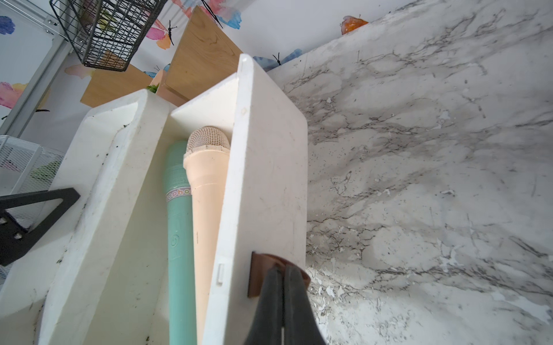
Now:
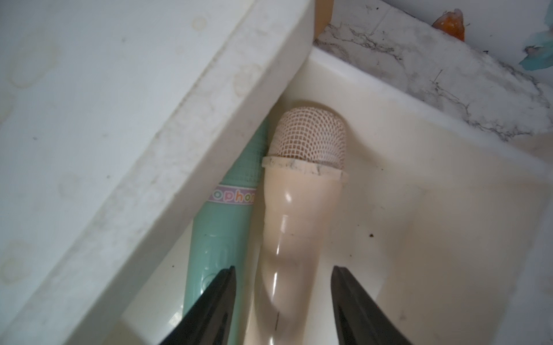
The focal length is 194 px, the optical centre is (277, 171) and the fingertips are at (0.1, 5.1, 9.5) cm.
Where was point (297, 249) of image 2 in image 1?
[197, 194]
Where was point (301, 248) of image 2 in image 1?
[199, 193]
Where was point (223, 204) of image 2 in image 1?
[173, 198]
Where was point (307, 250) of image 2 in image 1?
[202, 192]
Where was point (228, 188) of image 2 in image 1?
[173, 190]
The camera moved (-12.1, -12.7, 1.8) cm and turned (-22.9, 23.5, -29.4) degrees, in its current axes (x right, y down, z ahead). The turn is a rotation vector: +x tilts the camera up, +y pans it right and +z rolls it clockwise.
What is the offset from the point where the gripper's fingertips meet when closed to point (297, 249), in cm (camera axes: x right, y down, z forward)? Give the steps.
Same point in image 1: (197, 194)
Lens distortion: small
Without the rotation = (197, 194) rotated by (22.9, -23.5, 29.4) degrees = (88, 21)
Shift in y = 21 − 249 = -228 px
Pixels from centre = 21 − 171 = -150 px
Depth = (focal length × move down − pixels from centre × move ahead) ÷ shift = (194 × (-12.7) − (-150) × 1.8) ÷ (-228) = (-2463.8 − (-270)) ÷ (-228) = -2193.8 ÷ (-228) = 9.6 cm
Right of the camera ≈ 1.0 cm
Down from the camera ≈ 3.6 cm
Offset = (right, down, depth) − fingertips = (1.0, 3.6, 9.6) − (0.1, 5.1, 9.5) = (0.9, -1.5, 0.1) cm
Would closing now pinch that exact spot? maybe
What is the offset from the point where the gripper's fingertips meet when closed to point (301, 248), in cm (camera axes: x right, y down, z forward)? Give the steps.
Same point in image 1: (199, 193)
Lens distortion: small
Without the rotation = (199, 193) rotated by (22.9, -23.5, 29.4) degrees = (92, 22)
Shift in y = 22 − 248 = -226 px
Pixels from centre = 22 − 171 = -149 px
Depth = (focal length × move down − pixels from centre × move ahead) ÷ shift = (194 × (-12.7) − (-149) × 1.8) ÷ (-226) = (-2463.8 − (-268.2)) ÷ (-226) = -2195.6 ÷ (-226) = 9.7 cm
Right of the camera ≈ 1.2 cm
Down from the camera ≈ 3.6 cm
Offset = (right, down, depth) − fingertips = (1.2, 3.6, 9.7) − (0.1, 5.1, 9.5) = (1.1, -1.5, 0.2) cm
Would closing now pinch that exact spot? maybe
